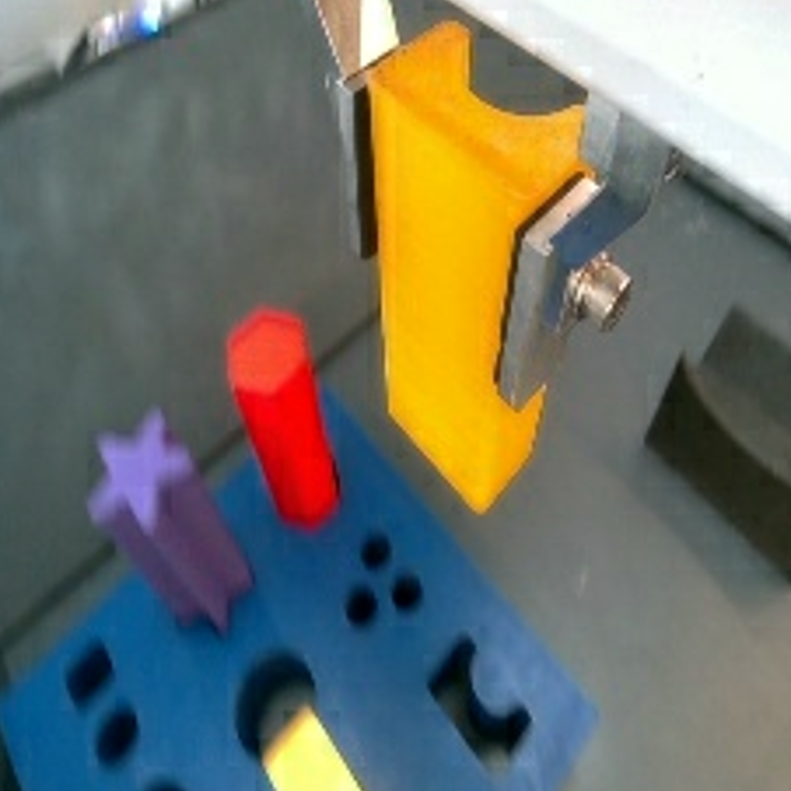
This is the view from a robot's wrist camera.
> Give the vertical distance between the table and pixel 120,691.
Pixel 120,691 is 5.0 cm above the table.
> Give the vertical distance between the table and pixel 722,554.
Measured up from the table, pixel 722,554 is at 0.0 cm.
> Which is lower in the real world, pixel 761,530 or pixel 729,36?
Of pixel 761,530 and pixel 729,36, pixel 761,530 is lower.
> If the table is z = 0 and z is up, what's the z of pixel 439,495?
Relative to the table, the height of pixel 439,495 is 0.0 cm.
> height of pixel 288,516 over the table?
Measured up from the table, pixel 288,516 is at 5.8 cm.
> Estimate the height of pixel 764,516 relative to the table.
Relative to the table, the height of pixel 764,516 is 2.6 cm.
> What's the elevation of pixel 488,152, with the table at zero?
Measured up from the table, pixel 488,152 is at 27.8 cm.
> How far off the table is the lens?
The camera is 35.0 cm above the table.
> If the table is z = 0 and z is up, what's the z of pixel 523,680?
Relative to the table, the height of pixel 523,680 is 5.0 cm.
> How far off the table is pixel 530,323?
Pixel 530,323 is 26.1 cm above the table.
